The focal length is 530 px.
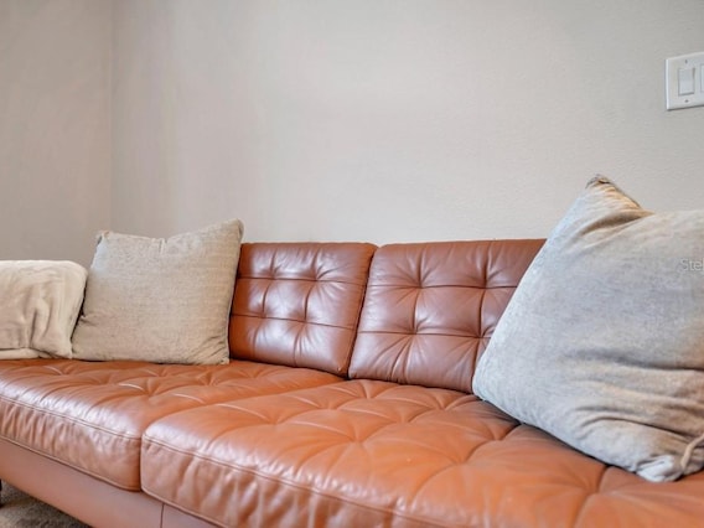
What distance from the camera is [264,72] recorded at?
212 cm

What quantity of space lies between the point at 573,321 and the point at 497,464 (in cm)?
27

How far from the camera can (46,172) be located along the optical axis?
256cm

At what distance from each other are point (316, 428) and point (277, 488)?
0.53 ft

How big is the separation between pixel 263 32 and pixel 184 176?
2.43 ft

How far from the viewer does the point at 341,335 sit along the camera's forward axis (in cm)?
150

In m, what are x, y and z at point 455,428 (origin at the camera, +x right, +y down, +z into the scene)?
(0.18, 0.29, 0.93)

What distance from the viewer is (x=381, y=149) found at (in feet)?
5.88

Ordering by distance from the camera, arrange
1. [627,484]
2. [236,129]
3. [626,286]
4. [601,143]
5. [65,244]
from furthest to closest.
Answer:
[65,244], [236,129], [601,143], [626,286], [627,484]

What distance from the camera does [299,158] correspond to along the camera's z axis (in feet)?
6.61

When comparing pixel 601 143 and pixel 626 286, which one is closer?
pixel 626 286

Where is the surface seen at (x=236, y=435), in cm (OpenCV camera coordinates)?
(-20, 29, 89)

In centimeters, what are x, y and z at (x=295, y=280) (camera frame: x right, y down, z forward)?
(-18, 5, 167)

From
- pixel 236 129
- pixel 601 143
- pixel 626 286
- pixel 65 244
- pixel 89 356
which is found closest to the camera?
pixel 626 286

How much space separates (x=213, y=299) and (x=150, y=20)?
167 centimetres

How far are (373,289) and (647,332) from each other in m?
0.84

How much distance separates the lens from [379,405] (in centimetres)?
110

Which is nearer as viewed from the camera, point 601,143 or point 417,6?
point 601,143

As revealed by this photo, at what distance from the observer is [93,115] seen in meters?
2.74

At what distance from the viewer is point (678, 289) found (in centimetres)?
76

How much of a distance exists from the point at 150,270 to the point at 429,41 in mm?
1154

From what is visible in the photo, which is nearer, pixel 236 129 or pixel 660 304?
pixel 660 304

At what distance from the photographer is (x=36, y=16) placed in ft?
8.17
